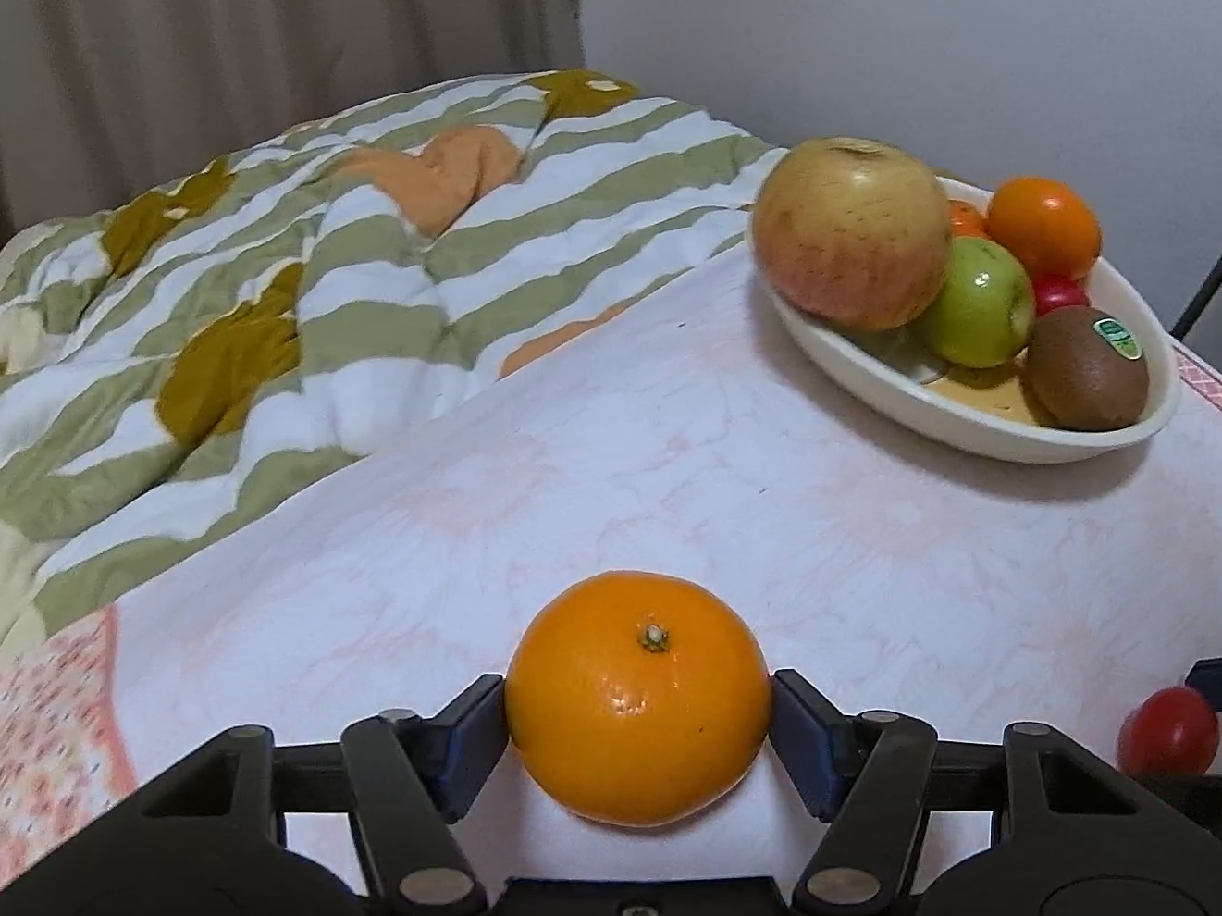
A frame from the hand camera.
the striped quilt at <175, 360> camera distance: 528 mm.
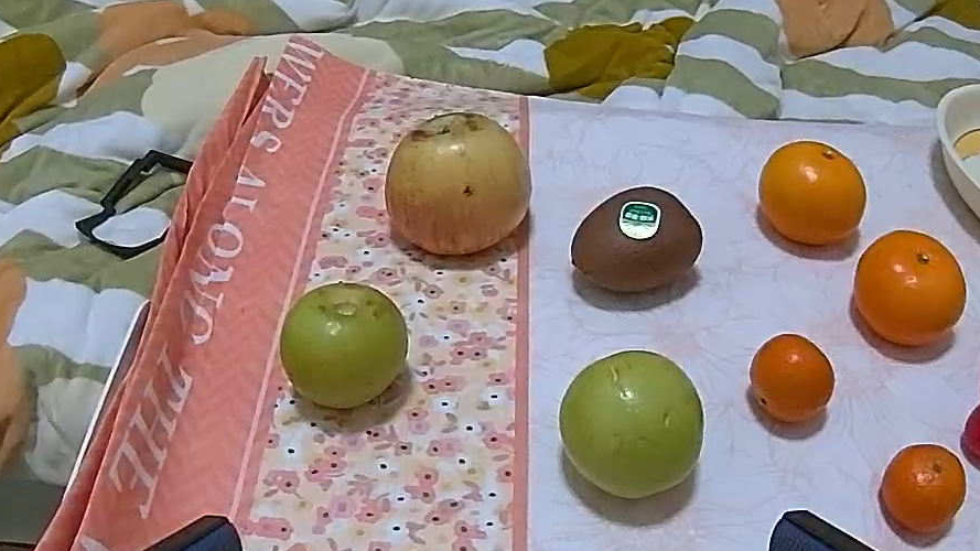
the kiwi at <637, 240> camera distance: 377 mm.
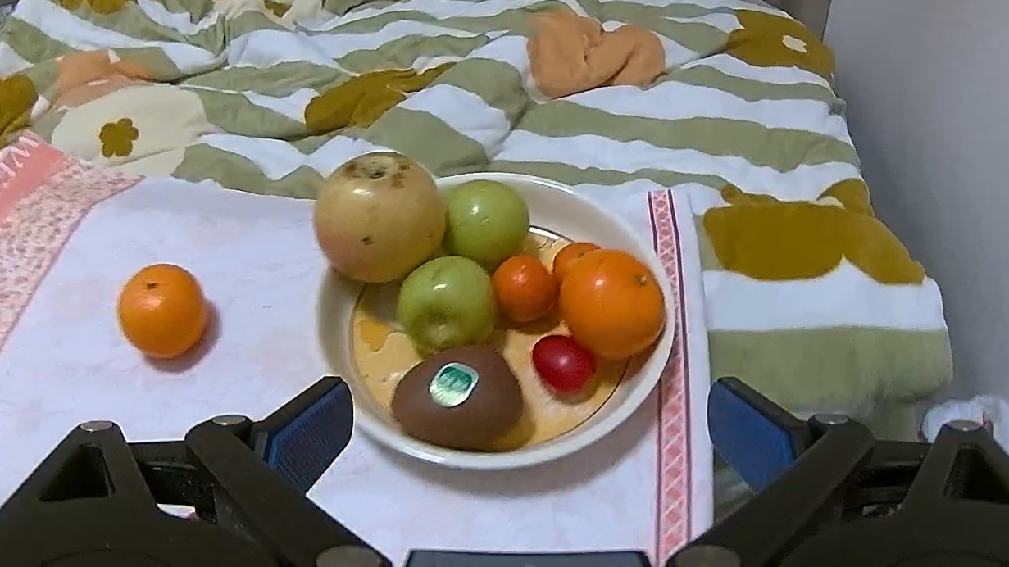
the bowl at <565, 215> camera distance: 400 mm.
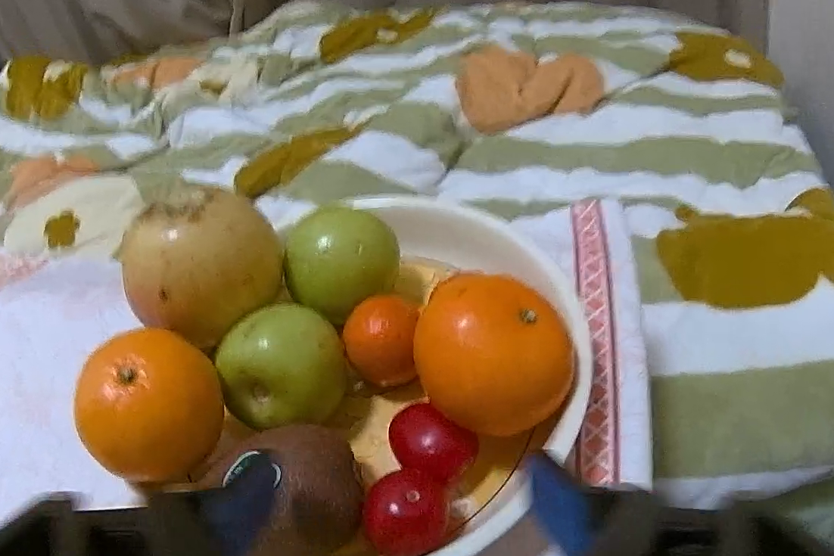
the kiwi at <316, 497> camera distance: 178 mm.
